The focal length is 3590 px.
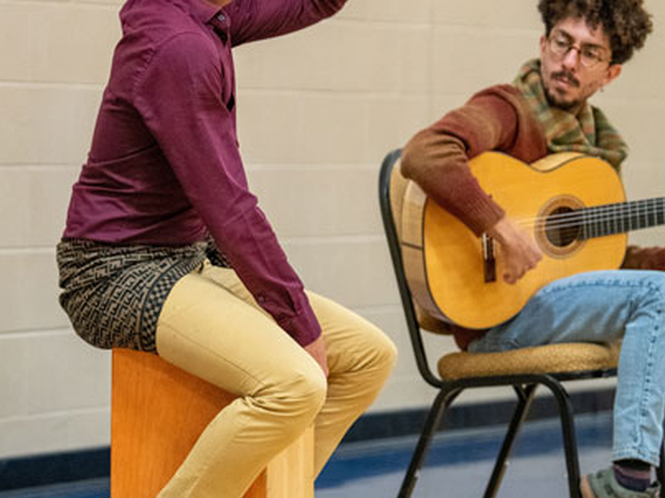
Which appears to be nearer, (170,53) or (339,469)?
(170,53)

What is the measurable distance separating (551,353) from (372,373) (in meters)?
0.74

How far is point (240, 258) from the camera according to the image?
5816 mm

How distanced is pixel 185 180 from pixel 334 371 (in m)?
0.72

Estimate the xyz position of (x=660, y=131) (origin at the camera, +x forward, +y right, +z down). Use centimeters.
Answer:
(1242, 114, -41)

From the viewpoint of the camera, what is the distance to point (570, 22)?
735cm

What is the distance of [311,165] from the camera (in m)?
10.5

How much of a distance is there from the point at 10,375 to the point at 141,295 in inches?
133

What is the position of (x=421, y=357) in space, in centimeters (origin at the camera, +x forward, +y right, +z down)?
(737, 18, 22)

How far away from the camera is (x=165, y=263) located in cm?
608

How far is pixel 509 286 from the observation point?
726 centimetres

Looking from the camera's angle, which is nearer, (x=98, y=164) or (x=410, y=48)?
(x=98, y=164)

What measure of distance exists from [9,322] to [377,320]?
2.00 metres

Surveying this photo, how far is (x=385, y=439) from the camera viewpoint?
36.1 feet

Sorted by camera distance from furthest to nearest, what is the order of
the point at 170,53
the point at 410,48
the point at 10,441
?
the point at 410,48, the point at 10,441, the point at 170,53

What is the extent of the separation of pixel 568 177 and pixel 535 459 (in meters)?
2.96

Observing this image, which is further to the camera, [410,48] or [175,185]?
[410,48]

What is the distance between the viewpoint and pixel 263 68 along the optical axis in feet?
33.4

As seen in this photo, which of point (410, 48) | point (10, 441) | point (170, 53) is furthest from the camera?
point (410, 48)

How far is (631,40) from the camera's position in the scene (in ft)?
24.3

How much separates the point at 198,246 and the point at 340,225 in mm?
4431

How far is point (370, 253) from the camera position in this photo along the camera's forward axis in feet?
35.8

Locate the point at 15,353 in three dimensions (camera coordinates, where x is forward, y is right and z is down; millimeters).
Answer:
(9272, -819, 271)
